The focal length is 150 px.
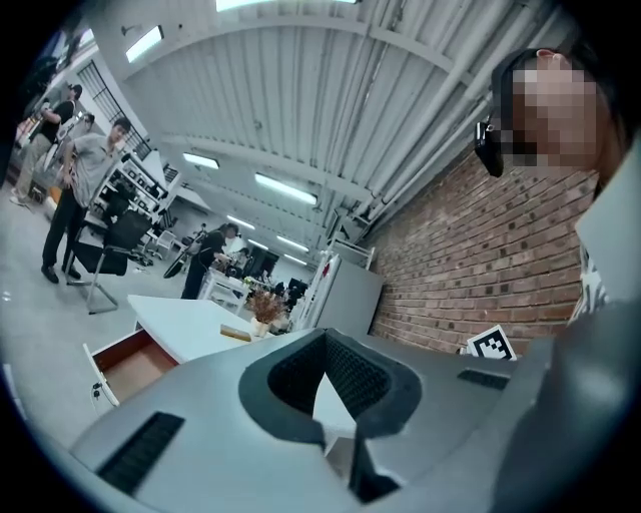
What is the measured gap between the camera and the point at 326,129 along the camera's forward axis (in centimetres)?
159.1

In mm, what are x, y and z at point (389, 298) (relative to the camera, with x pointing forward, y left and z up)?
(1341, -624, -417)

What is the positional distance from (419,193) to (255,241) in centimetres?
466.3

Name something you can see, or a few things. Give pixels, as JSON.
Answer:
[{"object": "drawer", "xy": [135, 367]}]

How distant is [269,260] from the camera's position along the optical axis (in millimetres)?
4775

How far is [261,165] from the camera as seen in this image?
260.1 centimetres

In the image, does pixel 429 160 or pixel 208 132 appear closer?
pixel 429 160

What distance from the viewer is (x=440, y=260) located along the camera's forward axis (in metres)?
0.892

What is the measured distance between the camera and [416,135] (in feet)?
3.149

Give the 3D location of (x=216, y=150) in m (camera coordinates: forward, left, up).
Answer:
(2.257, 2.067, 2.015)

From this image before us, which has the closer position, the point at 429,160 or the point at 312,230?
the point at 429,160

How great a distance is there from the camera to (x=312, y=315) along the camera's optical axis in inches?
52.26

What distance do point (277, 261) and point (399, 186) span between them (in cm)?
423.7

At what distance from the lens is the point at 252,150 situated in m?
2.208

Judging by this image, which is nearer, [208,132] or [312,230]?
[208,132]

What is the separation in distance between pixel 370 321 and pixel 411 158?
6.223ft

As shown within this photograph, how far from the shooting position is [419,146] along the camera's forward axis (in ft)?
4.328

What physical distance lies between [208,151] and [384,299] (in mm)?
4281
